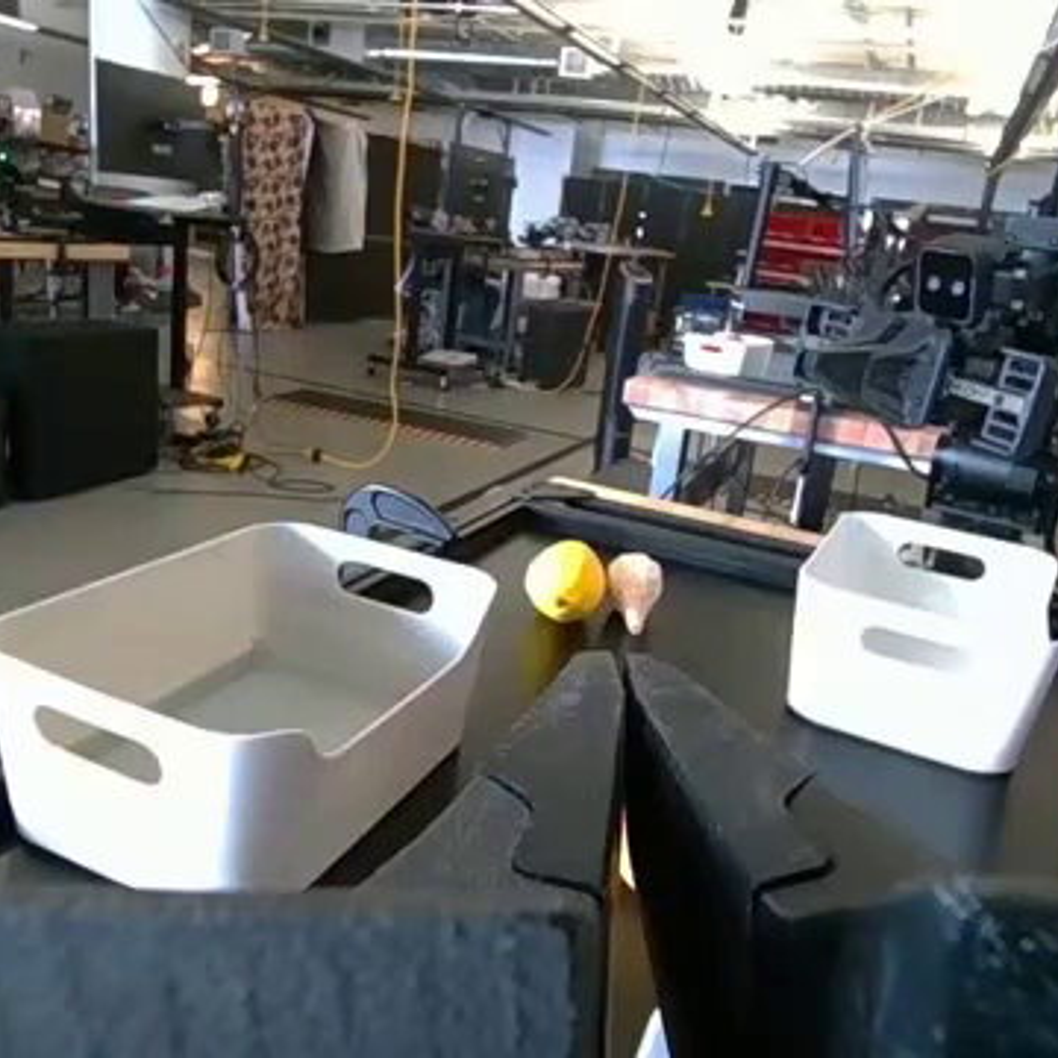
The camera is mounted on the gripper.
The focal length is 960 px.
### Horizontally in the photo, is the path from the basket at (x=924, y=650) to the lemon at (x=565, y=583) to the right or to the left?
Left.

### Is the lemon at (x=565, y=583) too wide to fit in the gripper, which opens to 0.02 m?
Yes.

